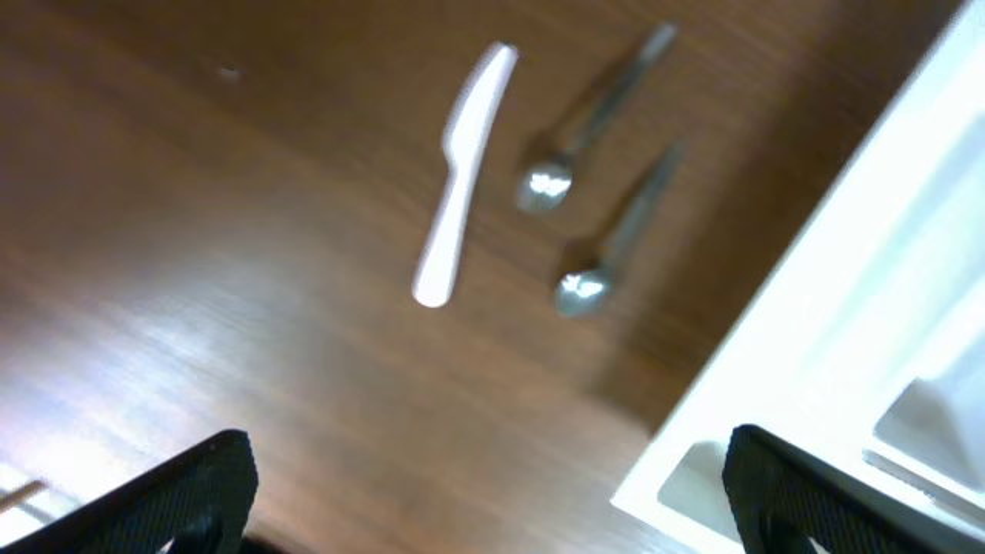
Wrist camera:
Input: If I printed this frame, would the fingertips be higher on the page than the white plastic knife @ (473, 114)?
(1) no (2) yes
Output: 1
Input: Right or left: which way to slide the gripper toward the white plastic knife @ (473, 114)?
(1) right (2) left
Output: 2
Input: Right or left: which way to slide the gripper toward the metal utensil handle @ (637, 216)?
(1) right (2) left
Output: 1
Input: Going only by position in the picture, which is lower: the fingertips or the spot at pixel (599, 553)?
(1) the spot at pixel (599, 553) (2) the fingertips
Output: 1
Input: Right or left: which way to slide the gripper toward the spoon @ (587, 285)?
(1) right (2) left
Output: 1
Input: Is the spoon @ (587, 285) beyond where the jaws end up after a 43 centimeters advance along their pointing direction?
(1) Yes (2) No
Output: 2
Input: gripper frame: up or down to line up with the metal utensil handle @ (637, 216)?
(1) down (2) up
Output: 1
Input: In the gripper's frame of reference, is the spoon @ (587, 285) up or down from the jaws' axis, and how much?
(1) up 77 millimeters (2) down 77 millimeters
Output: 2
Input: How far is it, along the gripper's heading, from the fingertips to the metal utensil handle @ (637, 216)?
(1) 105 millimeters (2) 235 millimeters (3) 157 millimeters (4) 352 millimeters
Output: 2
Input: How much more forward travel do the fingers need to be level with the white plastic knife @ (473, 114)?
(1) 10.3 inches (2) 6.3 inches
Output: 1
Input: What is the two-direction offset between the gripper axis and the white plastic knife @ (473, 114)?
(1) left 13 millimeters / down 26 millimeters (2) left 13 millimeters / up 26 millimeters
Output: 2
